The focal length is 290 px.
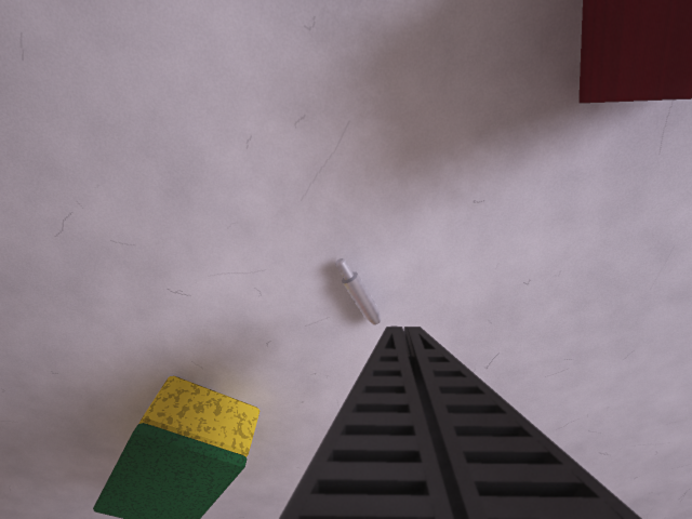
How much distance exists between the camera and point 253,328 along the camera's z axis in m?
0.167

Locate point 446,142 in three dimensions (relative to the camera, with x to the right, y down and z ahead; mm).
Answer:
(43, -50, 124)

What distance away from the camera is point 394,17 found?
10.4 cm

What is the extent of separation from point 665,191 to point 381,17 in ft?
0.496

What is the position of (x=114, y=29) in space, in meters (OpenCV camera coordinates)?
(-0.084, -0.083, 0.104)

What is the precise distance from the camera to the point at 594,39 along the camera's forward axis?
10.3 centimetres

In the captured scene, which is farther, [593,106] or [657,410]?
[657,410]

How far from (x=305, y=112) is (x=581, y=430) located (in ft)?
0.947

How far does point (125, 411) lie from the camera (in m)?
0.198

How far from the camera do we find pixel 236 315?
163 mm

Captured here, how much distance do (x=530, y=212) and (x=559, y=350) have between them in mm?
100

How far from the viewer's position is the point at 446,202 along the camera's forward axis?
136 millimetres

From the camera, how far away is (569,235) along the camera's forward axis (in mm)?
144

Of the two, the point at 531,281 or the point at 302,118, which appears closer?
the point at 302,118

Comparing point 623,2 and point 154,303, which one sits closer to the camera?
point 623,2

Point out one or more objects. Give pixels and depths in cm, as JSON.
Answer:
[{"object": "sponge", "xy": [180, 454], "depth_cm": 15.8}, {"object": "plug", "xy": [358, 292], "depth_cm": 14.6}]

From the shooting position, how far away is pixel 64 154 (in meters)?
0.123

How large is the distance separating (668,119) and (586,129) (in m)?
0.034
